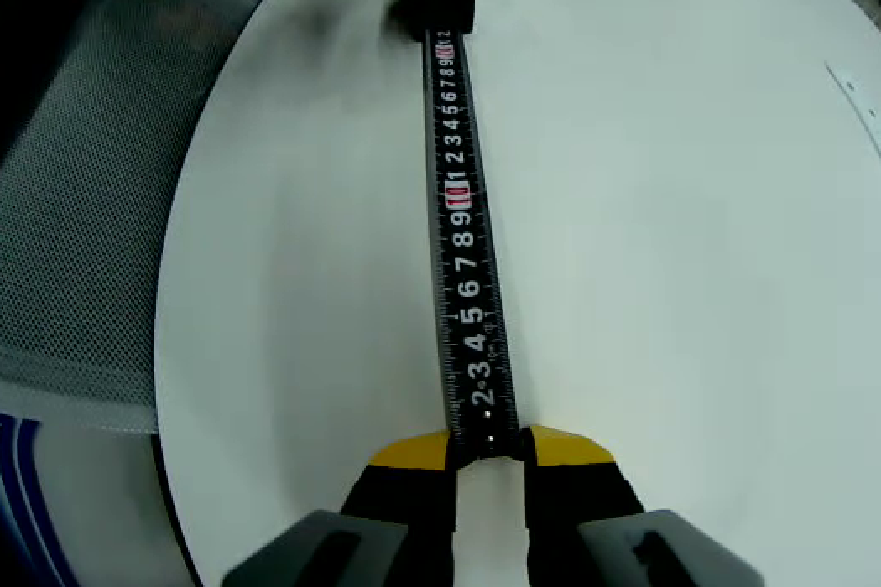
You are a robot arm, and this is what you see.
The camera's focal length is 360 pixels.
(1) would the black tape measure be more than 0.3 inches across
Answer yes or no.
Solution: Yes
